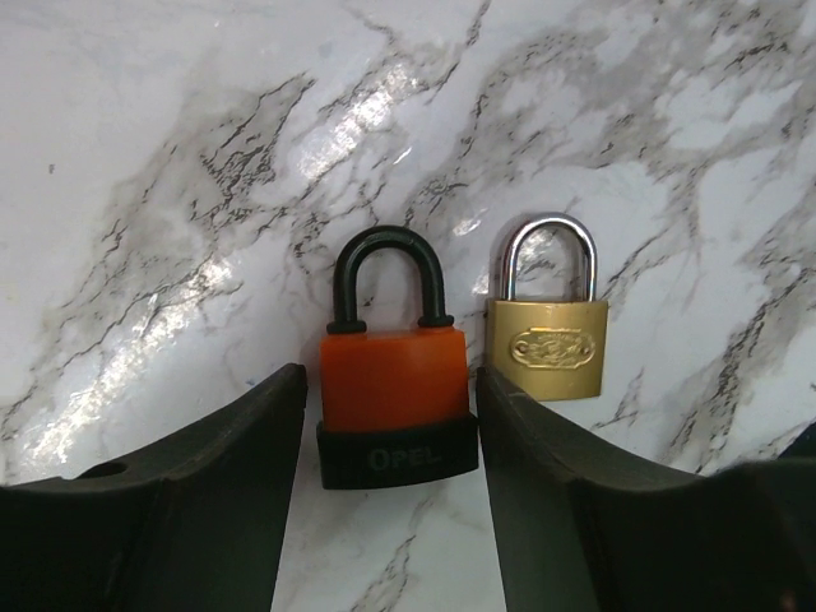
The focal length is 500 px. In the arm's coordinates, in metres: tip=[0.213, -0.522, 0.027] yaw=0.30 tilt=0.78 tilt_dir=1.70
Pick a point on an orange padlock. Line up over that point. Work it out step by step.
Orange padlock: pixel (389, 380)
Spot straight below the gripper: (390, 374)
Gap right in the picture ~ -0.002 m
Gap up in the picture ~ 0.001 m
Picture right, in the arm's axes = (cos(yaw), sin(yaw)) = (cos(0.30), sin(0.30)) = (0.955, 0.296)
Picture up, in the arm's axes = (-sin(yaw), cos(yaw)) = (-0.296, 0.955)
Move = gap right * picture right + gap up * picture up = -0.002 * (0.955, 0.296) + 0.001 * (-0.296, 0.955) = (-0.002, 0.000) m
Goal = tip + move = (0.213, -0.522) + (-0.002, 0.000) = (0.211, -0.522) m
Length of the move = sqrt((-0.002)**2 + 0.000**2) = 0.002 m
Lined up before the move (within 0.02 m)? 0.002 < 0.02, so yes
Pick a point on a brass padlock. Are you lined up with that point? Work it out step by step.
Brass padlock: pixel (546, 347)
Spot straight below the gripper: (390, 374)
Gap right in the picture ~ 0.048 m
Gap up in the picture ~ 0.007 m
Picture right, in the arm's axes = (cos(yaw), sin(yaw)) = (cos(0.30), sin(0.30)) = (0.955, 0.296)
Picture up, in the arm's axes = (-sin(yaw), cos(yaw)) = (-0.296, 0.955)
Move = gap right * picture right + gap up * picture up = 0.048 * (0.955, 0.296) + 0.007 * (-0.296, 0.955) = (0.044, 0.021) m
Goal = tip + move = (0.213, -0.522) + (0.044, 0.021) = (0.257, -0.501) m
Length of the move = sqrt(0.044**2 + 0.021**2) = 0.049 m
Lined up (within 0.02 m)? 0.049 >= 0.02, so no
